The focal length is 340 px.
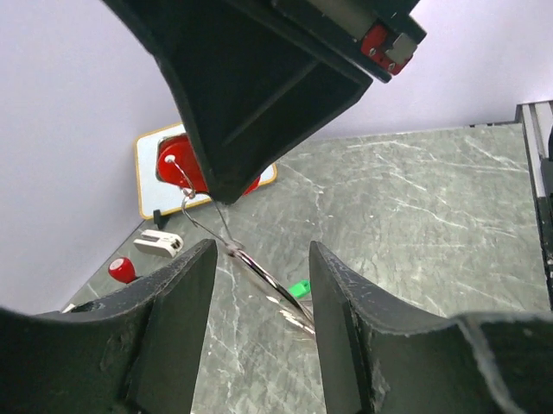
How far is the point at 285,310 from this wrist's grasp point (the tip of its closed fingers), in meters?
0.313

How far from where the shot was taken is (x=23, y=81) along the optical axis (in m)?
0.567

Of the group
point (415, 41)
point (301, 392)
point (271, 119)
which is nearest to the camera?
point (415, 41)

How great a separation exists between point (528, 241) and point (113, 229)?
729 mm

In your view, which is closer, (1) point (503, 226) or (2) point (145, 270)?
(1) point (503, 226)

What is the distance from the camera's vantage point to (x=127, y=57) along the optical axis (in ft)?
2.394

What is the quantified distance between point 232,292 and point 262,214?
0.178 m

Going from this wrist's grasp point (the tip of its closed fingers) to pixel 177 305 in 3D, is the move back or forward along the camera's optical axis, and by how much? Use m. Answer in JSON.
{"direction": "back", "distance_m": 0.056}

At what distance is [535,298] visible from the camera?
1.157 ft

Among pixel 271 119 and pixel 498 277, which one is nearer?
pixel 271 119

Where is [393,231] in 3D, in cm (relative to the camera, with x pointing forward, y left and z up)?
(49.1, -17.1, -3.2)

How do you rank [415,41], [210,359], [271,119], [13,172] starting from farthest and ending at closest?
1. [13,172]
2. [210,359]
3. [271,119]
4. [415,41]

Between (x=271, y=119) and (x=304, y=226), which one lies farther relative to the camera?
(x=304, y=226)

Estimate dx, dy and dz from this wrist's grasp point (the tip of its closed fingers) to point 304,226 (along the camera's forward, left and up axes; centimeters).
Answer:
(41.7, -4.7, -1.0)

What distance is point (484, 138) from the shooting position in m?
0.591

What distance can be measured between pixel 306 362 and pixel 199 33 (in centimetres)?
37.2

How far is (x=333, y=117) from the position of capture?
118 mm

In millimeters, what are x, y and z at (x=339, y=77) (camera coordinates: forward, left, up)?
(104, -19, 41)

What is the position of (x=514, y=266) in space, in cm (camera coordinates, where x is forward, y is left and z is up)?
(38.7, -27.6, -6.7)

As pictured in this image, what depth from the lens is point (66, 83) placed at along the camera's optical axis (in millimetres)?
625

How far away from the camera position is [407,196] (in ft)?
1.775

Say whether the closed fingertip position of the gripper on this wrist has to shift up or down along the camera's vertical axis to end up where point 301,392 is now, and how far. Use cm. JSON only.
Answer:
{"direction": "down", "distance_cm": 17.6}

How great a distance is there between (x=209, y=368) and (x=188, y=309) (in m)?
0.355

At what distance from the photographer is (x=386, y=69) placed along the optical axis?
0.097 m

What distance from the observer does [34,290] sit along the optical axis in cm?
59.3

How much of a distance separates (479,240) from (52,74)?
74.4 cm

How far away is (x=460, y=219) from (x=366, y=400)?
1.542 feet
